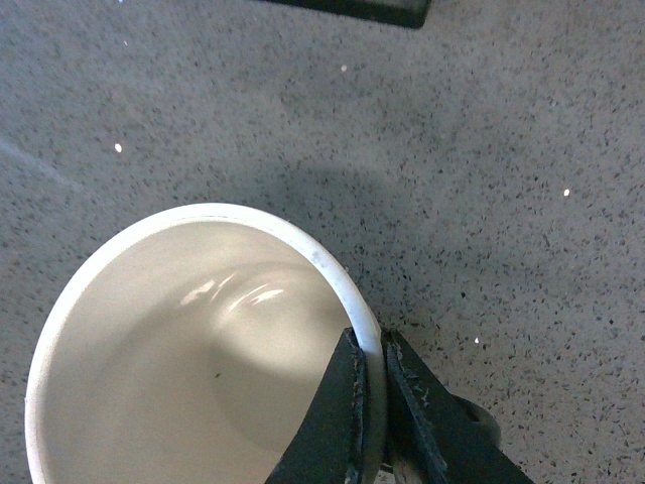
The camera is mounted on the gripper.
1. Check whether the spot at (268, 31) lies at a greater depth than the spot at (589, 346).
A. Yes B. No
A
2. Check whether the spot at (74, 200) lies at a greater depth than the spot at (141, 400).
A. No B. Yes
B
3. Check whether the spot at (607, 68) lies at a greater depth than the spot at (117, 336).
A. No B. Yes
B
4. i need the depth for the spot at (131, 256)
A. 77 mm B. 112 mm
B
5. Checking: how far is the spot at (268, 31) from the spot at (607, 68)?
A. 200 mm B. 110 mm
A
6. If I drew a straight line from the spot at (589, 346) to the spot at (117, 336), how long would it be?
A. 391 mm B. 201 mm
B
